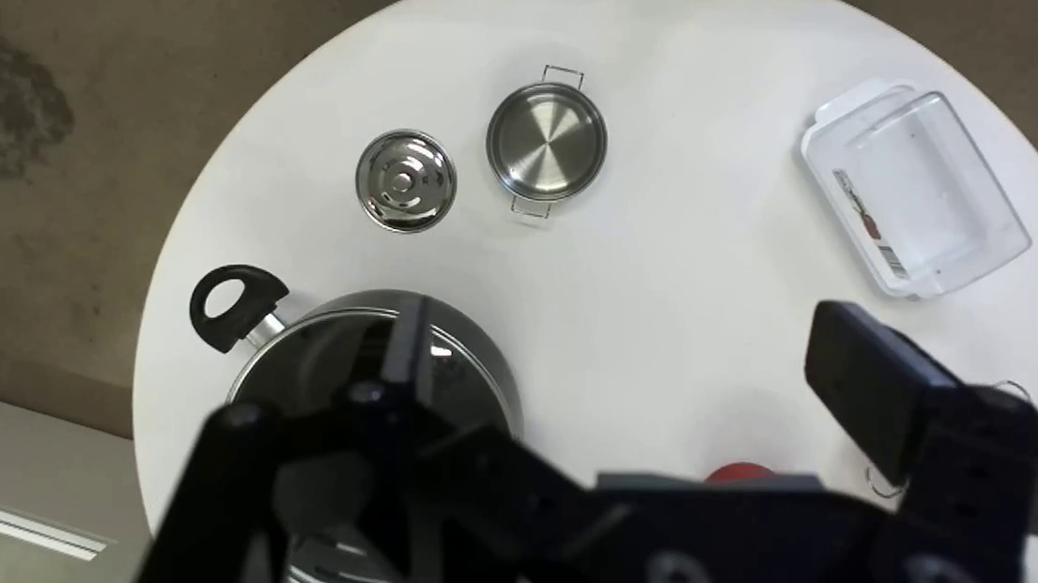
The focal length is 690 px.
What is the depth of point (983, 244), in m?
0.555
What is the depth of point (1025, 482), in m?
0.090
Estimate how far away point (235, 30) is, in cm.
139.9
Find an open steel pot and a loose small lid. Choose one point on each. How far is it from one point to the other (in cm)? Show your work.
Open steel pot: at (547, 142), depth ≈ 60.2 cm
Loose small lid: at (407, 182), depth ≈ 63.9 cm
Difference across the image ≈ 13.1 cm
Depth difference = 63.9 - 60.2 = 3.7 cm
Straight-line distance = √(difference across the image² + depth difference²) = √(13.1² + 3.7²) = 13.6 cm
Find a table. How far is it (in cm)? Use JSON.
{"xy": [674, 264], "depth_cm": 62.3}
